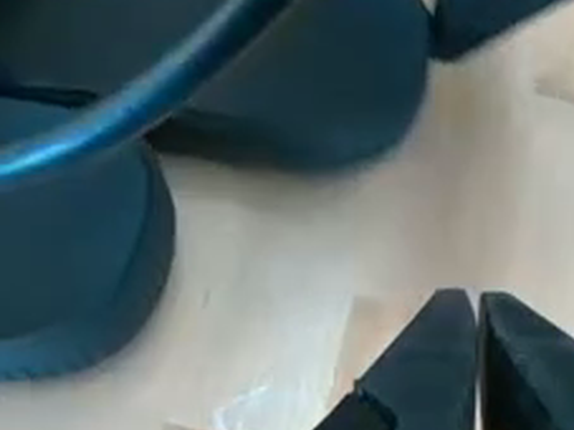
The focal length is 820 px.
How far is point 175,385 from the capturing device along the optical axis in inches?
9.49

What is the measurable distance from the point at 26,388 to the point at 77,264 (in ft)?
0.131

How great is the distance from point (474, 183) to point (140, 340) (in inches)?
4.73

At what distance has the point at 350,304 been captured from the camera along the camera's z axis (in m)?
0.255

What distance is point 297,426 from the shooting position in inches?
9.32

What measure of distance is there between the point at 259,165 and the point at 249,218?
0.066ft

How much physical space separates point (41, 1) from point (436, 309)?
0.690 ft

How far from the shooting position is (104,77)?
0.832 feet

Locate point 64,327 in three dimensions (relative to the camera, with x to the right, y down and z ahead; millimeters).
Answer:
(-56, 28, 220)

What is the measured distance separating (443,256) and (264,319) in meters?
0.061

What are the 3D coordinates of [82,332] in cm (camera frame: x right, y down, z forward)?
(-5.2, 3.0, 22.1)

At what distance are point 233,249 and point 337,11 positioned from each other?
8.6cm

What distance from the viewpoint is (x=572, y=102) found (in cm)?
29.7

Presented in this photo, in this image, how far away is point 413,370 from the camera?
0.080 metres

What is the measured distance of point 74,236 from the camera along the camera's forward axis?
0.231 m

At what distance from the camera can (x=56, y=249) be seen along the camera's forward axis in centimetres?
23.0

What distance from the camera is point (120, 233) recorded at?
23.2 cm

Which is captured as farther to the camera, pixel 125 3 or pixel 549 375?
pixel 125 3

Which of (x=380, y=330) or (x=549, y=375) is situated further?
(x=380, y=330)

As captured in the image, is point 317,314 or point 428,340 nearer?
point 428,340

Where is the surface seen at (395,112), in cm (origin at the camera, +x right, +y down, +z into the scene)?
(3.5, -3.3, 25.9)
